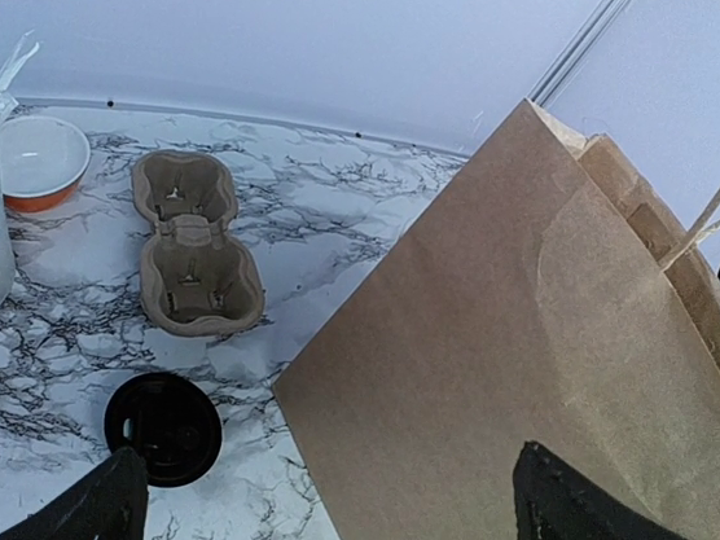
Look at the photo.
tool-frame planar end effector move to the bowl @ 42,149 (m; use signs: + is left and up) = 0.294, 0.022
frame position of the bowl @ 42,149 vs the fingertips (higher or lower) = higher
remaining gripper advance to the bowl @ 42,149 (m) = 0.323
